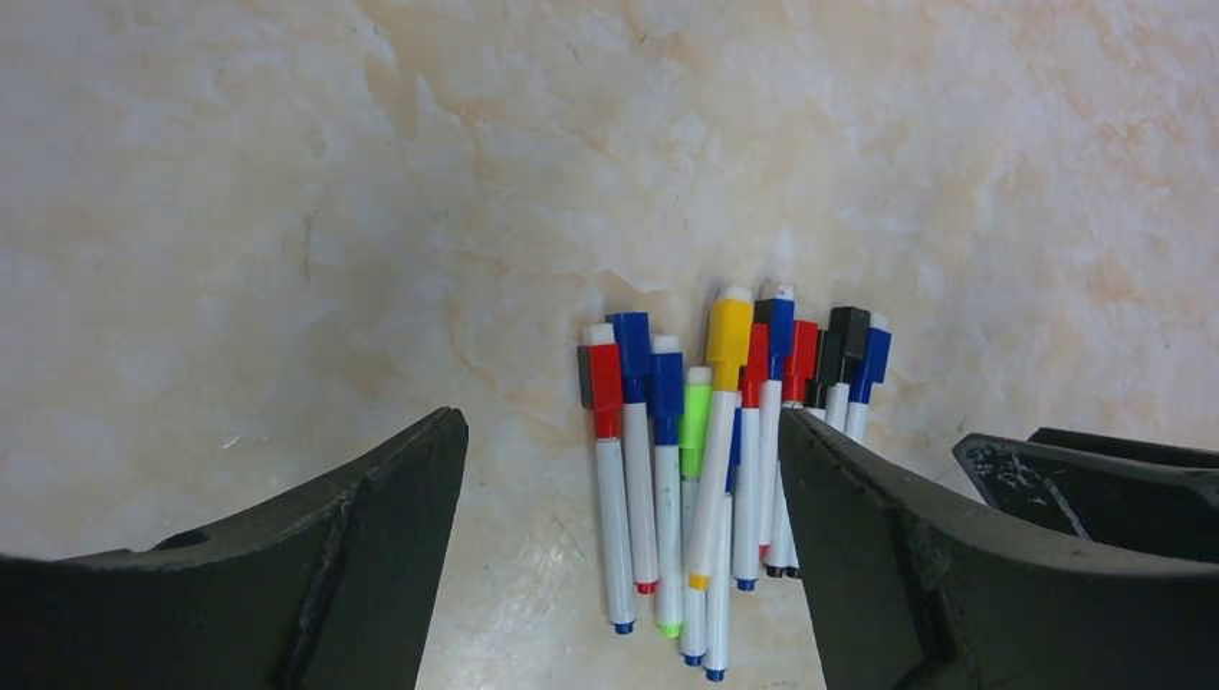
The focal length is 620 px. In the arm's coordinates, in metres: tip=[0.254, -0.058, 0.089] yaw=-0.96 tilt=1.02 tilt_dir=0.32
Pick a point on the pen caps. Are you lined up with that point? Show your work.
Pen caps: at (729, 342)
Spot straight below the gripper: (528, 416)
Error right in the image ~ 0.071 m
Error up in the image ~ 0.027 m
Image right, in the arm's axes = (cos(yaw), sin(yaw)) = (cos(-0.96), sin(-0.96)) = (0.574, -0.819)
Image up, in the arm's axes = (-sin(yaw), cos(yaw)) = (0.819, 0.574)
Move = error right * image right + error up * image up = 0.071 * (0.574, -0.819) + 0.027 * (0.819, 0.574) = (0.063, -0.043) m
Goal = tip + move = (0.254, -0.058) + (0.063, -0.043) = (0.317, -0.101) m
Length of the move = sqrt(0.063**2 + (-0.043)**2) = 0.076 m
Lined up (within 0.02 m)? 0.076 >= 0.02, so no
